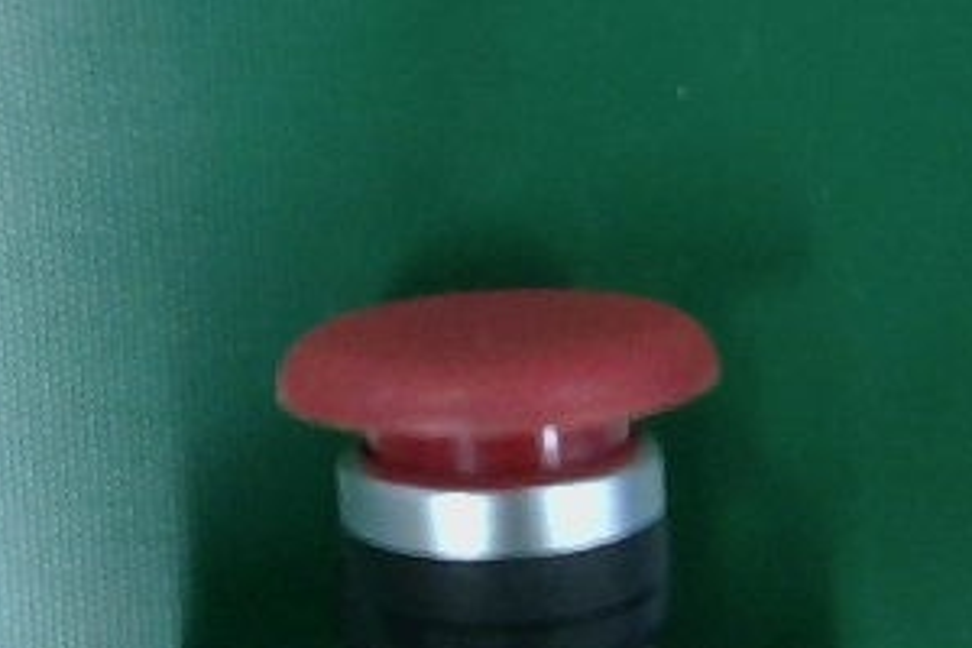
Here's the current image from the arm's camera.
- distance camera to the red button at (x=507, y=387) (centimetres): 13.2
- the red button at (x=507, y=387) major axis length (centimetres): 4.1
